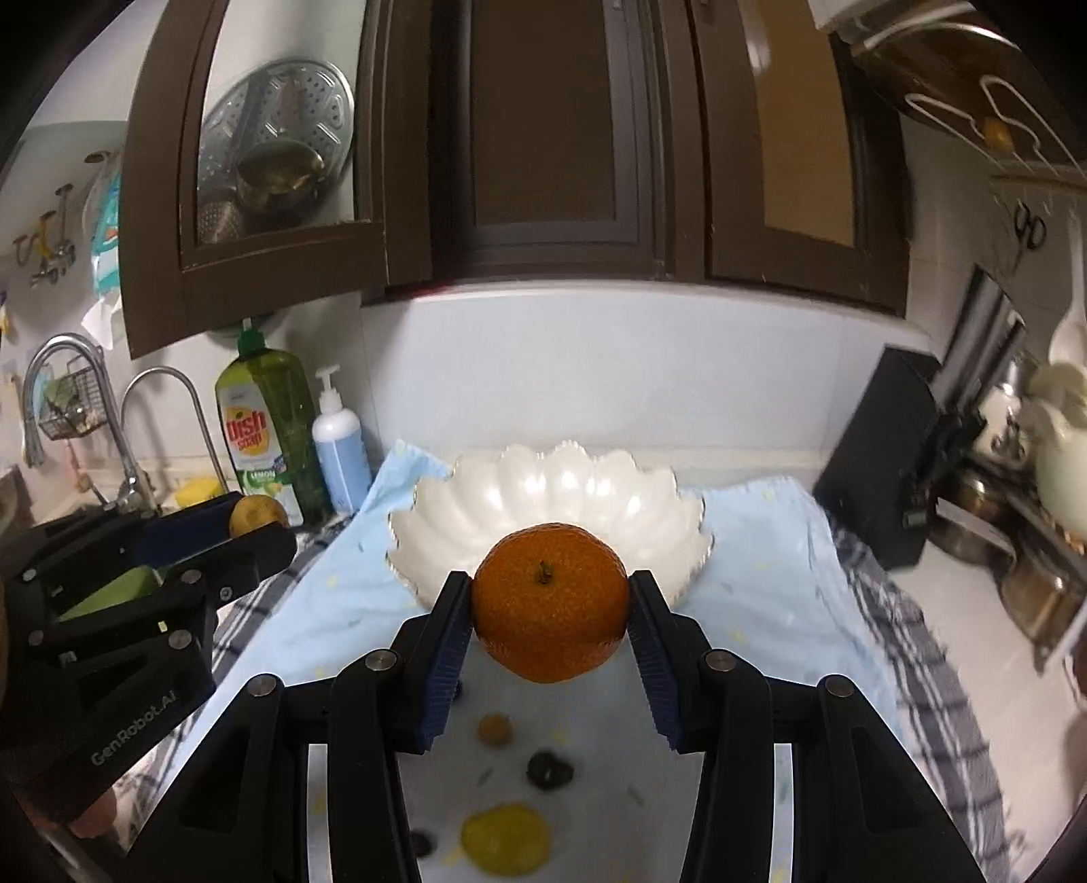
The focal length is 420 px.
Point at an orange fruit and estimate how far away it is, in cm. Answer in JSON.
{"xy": [549, 589], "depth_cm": 10.1}
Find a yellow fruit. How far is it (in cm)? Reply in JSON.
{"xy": [258, 510], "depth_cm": 13.0}
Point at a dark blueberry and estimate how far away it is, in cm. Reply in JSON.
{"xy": [549, 771], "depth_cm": 20.0}
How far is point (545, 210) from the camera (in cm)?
50.8
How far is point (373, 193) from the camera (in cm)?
33.4
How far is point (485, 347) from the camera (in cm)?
45.1
